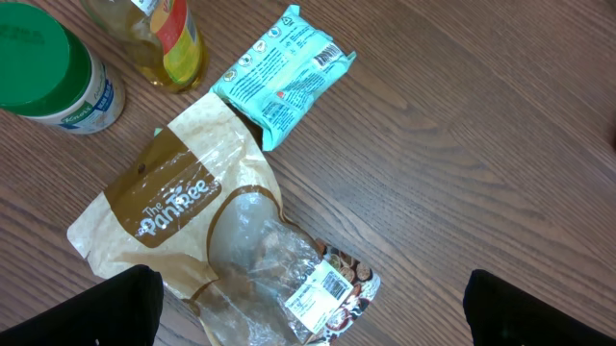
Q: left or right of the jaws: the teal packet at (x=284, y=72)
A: That's left.
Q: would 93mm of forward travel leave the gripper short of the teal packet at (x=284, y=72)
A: yes
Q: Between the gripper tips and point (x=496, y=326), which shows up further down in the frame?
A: Point (x=496, y=326) is further down in the frame.
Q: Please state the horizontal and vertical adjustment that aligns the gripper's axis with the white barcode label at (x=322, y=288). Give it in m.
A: It's 0.012m to the right and 0.124m down in the gripper's frame.
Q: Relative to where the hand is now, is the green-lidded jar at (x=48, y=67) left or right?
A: Confirmed: left.
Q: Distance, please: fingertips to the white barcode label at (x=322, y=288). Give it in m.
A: 0.170m.
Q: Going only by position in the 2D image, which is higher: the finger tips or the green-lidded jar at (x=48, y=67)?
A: The green-lidded jar at (x=48, y=67) is higher in the 2D image.
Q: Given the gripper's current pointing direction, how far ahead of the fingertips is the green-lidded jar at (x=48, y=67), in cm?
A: Approximately 12.8cm.
